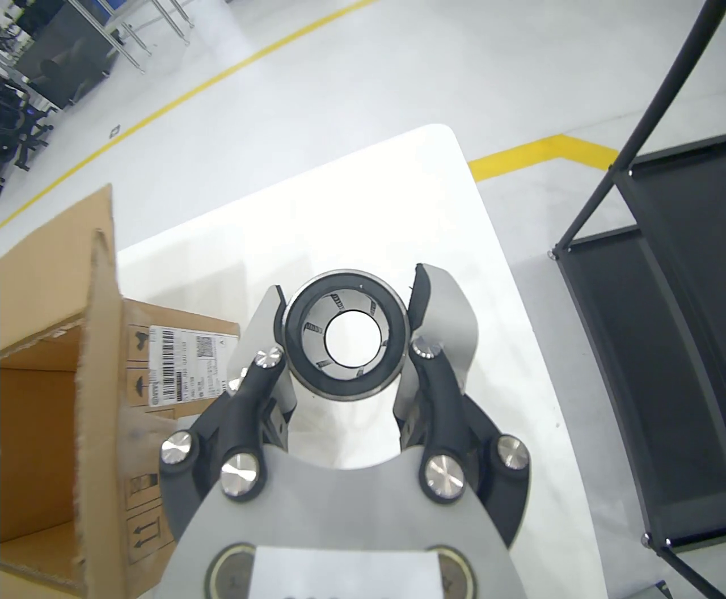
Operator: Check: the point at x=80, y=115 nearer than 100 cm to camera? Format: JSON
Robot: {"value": false}
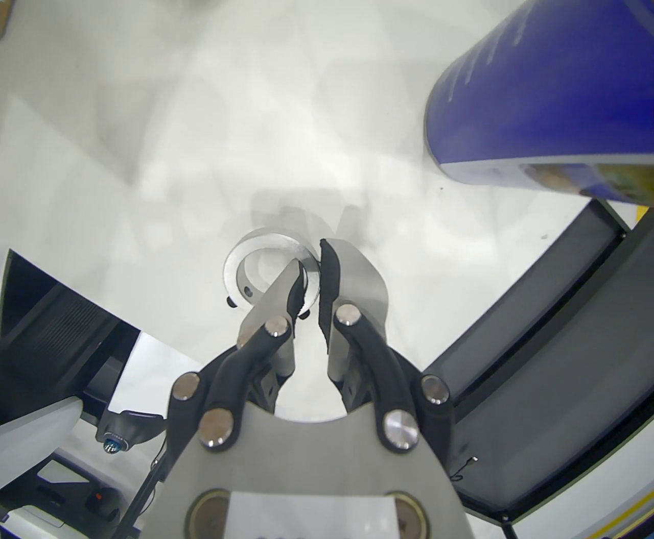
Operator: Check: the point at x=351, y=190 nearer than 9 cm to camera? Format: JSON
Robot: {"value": false}
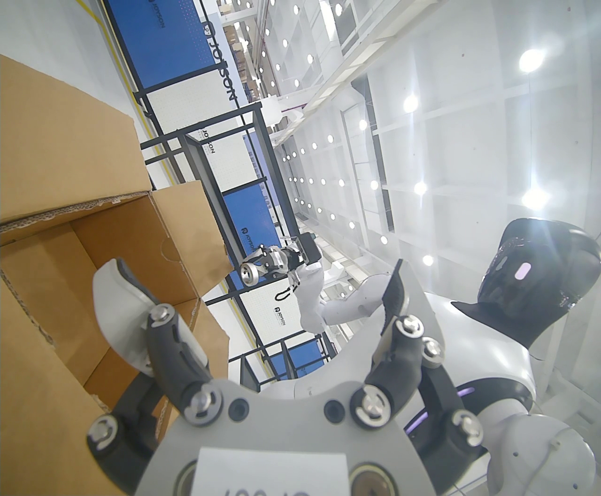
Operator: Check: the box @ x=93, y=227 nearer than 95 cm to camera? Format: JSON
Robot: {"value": true}
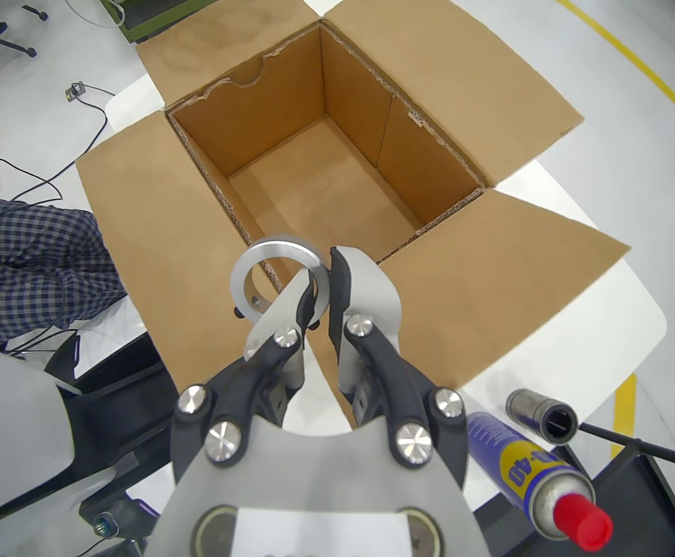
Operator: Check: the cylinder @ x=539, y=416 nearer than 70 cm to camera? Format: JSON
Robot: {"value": true}
